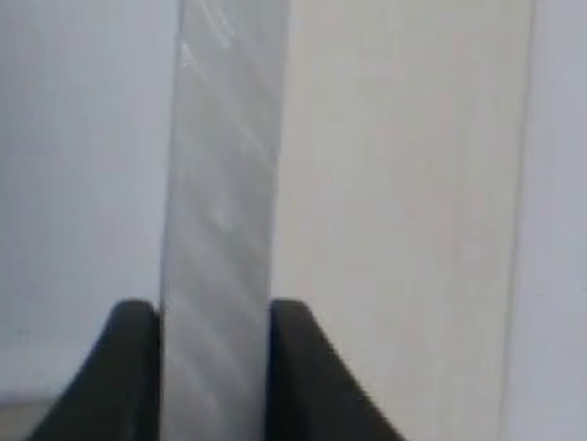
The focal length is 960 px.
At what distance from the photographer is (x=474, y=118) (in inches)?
21.50

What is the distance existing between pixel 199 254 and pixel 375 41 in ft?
1.320

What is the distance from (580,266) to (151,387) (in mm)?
491

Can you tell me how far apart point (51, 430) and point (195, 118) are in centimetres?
3.1

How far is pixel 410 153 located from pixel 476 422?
0.162 metres

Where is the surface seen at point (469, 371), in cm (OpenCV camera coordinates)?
(9.6, 8.2, 55.7)

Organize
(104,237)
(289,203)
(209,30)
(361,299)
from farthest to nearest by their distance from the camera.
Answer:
(361,299)
(289,203)
(104,237)
(209,30)

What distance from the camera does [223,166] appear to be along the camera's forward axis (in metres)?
0.093

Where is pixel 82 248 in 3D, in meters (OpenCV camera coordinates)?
(-0.081, 0.011, 0.366)

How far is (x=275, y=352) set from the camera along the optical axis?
0.342 feet

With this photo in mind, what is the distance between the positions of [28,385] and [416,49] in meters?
0.267

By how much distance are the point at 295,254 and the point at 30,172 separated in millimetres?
147

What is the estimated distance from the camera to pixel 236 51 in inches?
3.62

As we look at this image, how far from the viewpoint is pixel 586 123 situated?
0.555m

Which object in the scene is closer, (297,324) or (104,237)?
(297,324)

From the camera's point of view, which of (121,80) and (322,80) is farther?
(322,80)

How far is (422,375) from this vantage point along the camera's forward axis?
0.527 m

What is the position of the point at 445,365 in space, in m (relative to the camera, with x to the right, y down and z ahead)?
(0.081, 0.077, 0.541)

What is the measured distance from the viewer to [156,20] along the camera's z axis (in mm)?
383

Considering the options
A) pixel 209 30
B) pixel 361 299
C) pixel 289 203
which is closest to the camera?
pixel 209 30

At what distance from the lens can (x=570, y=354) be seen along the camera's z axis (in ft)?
1.840

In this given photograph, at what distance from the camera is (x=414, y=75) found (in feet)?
1.660

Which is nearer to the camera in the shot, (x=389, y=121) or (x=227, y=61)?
(x=227, y=61)
